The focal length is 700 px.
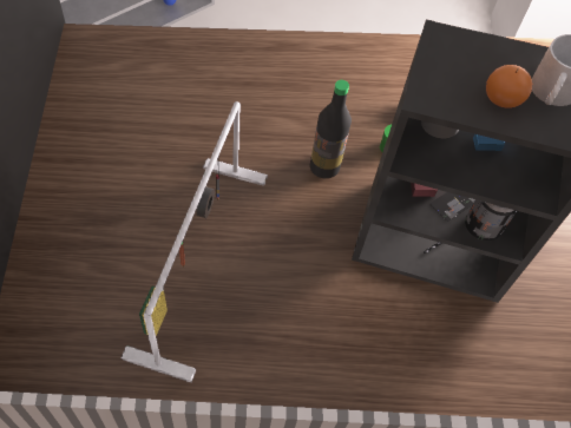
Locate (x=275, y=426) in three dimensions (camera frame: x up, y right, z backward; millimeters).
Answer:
(-355, -17, -1176)

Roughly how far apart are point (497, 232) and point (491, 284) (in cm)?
21.6

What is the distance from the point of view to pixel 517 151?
4.572 feet

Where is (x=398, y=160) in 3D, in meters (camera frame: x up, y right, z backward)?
(0.101, 0.212, -1.362)

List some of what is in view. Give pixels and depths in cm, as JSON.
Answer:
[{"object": "mug", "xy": [562, 78], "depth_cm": 115.8}, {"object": "bottle", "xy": [332, 135], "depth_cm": 162.4}, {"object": "block", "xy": [487, 144], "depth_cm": 137.3}]

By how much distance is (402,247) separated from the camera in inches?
65.64

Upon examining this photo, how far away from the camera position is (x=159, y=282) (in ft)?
4.227

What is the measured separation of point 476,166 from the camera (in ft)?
4.486

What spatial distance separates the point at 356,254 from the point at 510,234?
0.327m

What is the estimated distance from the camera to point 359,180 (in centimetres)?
177.6

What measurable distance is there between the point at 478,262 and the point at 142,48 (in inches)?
42.03

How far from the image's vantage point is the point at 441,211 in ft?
4.976

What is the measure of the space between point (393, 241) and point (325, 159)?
25.1 centimetres

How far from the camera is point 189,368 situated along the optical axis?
4.832 ft

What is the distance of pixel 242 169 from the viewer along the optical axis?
69.06 inches
